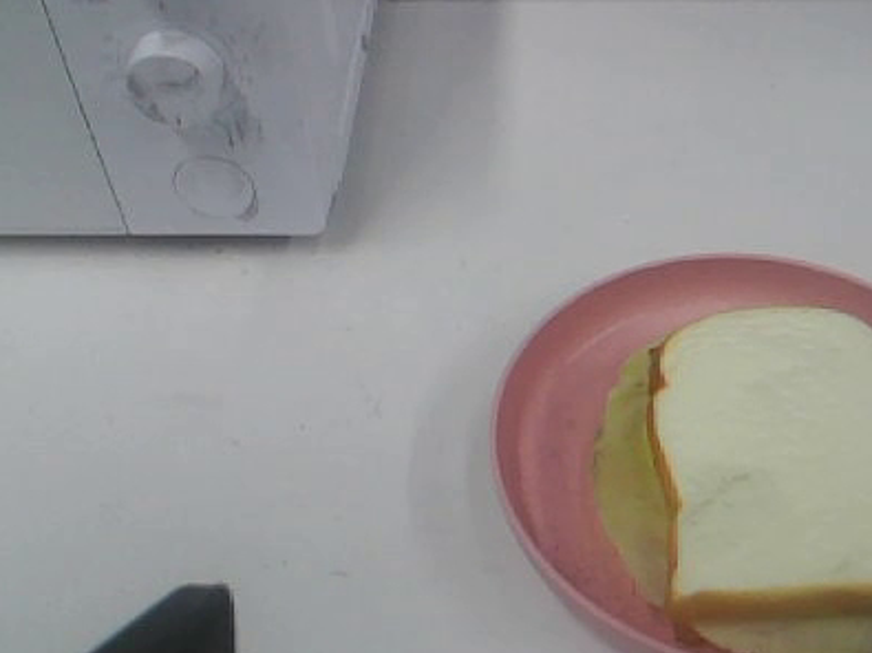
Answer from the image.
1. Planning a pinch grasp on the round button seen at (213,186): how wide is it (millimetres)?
36
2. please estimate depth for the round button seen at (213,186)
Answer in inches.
19.7
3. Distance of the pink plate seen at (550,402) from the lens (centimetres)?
46.2
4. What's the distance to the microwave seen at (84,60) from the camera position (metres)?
0.450
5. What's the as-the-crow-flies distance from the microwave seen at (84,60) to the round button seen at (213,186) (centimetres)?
7.4
